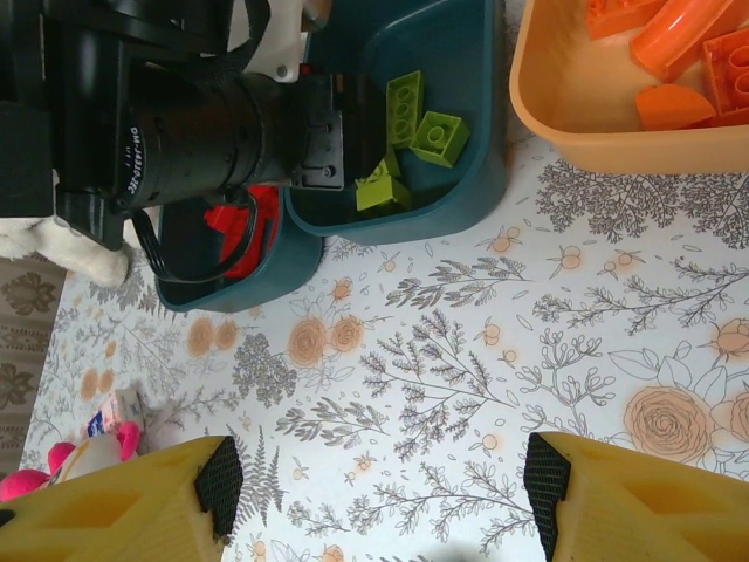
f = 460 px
If someone named the wrong side of the orange lego located at column 610, row 18 for the green brick located at column 380, row 198 from the camera's view, which side would a correction say: left or right?

Left.

If someone said the camera shows the light green lego located at column 442, row 134 on the gripper's left, would you disagree or agree?

Disagree.

With y growing downward, would a filter keeping objects whose y is greater than the y of the orange lego located at column 610, row 18 keep the green brick located at column 380, row 198?

Yes.

Coming at the orange lego located at column 610, row 18 from the same side as the green brick located at column 380, row 198: is that the left or right in the camera image?

Left.

If this image were displayed normally, would the orange tub located at column 576, row 87 show up on the left or right half?

Right.

